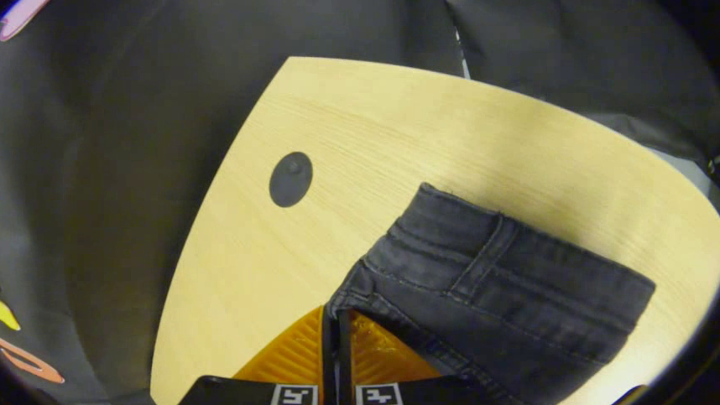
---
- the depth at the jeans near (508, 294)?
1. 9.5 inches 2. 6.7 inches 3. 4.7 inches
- 3.
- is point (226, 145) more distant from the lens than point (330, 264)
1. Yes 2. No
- 1.
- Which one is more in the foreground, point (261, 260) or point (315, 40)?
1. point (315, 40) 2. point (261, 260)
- 2.
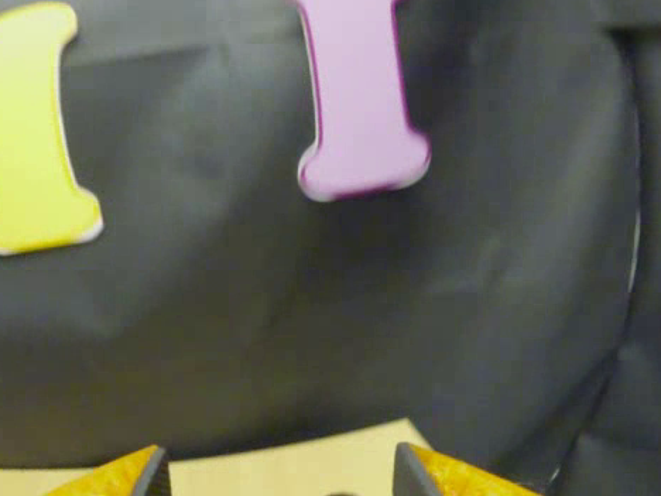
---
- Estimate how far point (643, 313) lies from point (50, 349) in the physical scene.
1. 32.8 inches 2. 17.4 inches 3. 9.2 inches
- 1.
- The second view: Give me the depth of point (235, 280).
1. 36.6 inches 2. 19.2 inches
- 2.
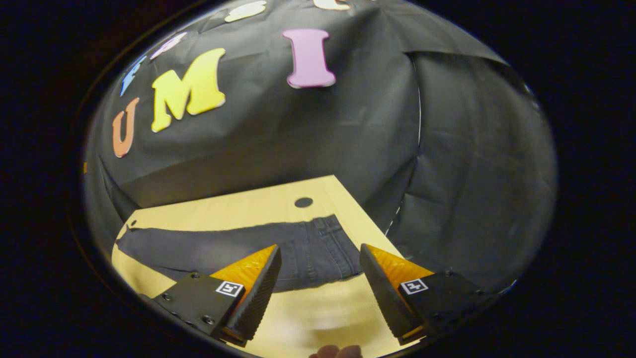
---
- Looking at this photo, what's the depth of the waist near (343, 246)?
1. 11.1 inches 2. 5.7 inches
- 1.
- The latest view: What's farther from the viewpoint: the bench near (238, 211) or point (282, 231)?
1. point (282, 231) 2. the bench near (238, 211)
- 2.
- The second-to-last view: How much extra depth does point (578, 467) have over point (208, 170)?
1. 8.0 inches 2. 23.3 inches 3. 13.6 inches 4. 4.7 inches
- 1.
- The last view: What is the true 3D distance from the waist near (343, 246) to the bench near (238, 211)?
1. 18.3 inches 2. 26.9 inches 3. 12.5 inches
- 3.
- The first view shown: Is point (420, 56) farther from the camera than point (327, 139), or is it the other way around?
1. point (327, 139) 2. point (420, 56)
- 2.
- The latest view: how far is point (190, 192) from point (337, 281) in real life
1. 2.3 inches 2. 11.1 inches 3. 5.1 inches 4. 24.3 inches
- 4.
